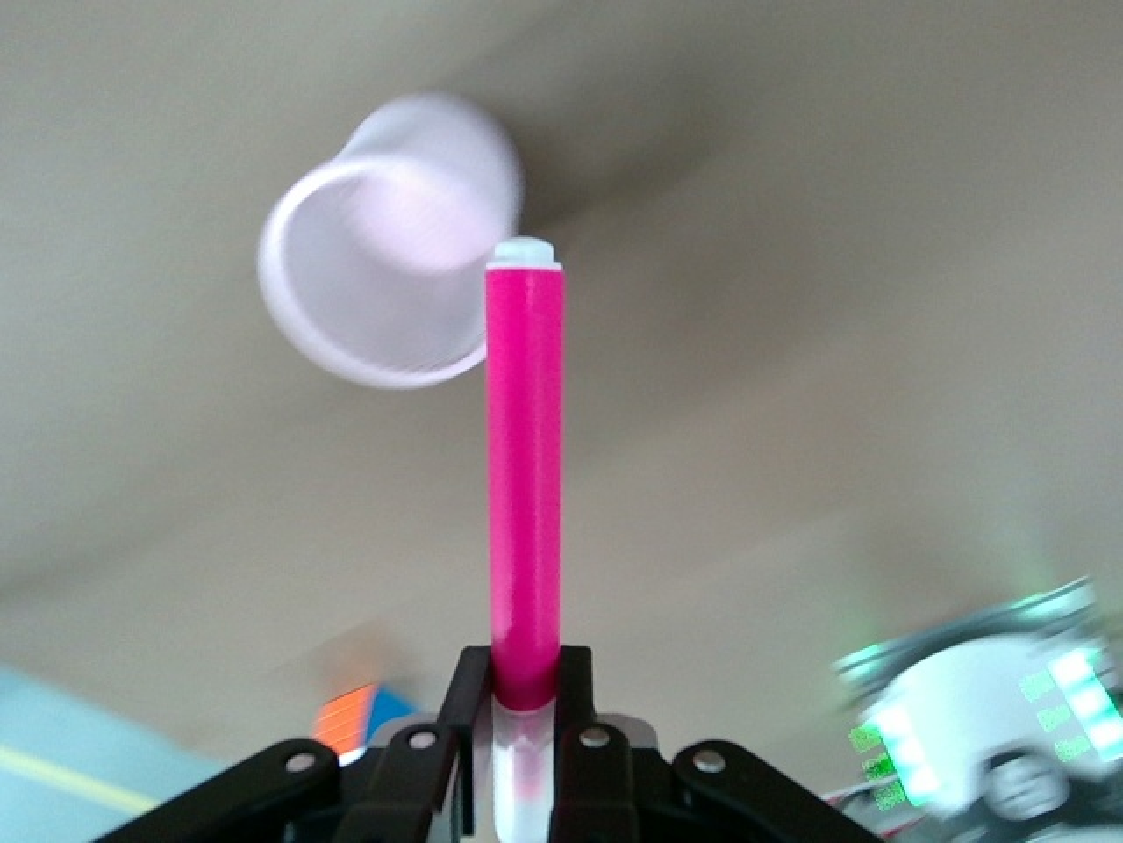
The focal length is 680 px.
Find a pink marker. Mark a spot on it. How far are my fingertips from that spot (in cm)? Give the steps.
Where the fingertips would meet: at (524, 686), depth ≈ 16.4 cm
Pink marker: at (523, 273), depth ≈ 11.8 cm
Ahead = object depth − fingertip depth = 11.8 − 16.4 = -4.6 cm
Right of the fingertips ≈ 0.3 cm
Down from the fingertips ≈ -8.9 cm
Straight-line distance = √(ahead² + right² + down²) = √((-4.6)² + 0.3² + (-8.9)²) = 10.0 cm
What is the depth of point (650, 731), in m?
0.134
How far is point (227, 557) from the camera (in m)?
0.490
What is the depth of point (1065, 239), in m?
0.353
